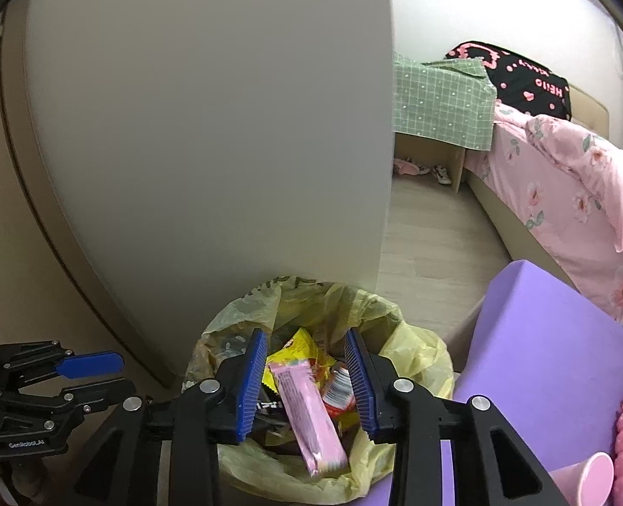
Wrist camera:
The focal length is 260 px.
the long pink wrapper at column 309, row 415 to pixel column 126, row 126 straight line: 12.6 inches.
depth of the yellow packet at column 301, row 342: 11.8 inches.
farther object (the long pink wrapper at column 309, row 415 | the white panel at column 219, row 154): The white panel.
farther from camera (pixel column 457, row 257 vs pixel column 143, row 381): Pixel column 457, row 257.
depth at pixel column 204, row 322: 15.6 inches.
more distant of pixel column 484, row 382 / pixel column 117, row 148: Pixel column 117, row 148.
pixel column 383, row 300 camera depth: 10.3 inches.
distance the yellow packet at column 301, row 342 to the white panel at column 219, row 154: 8.7 inches.
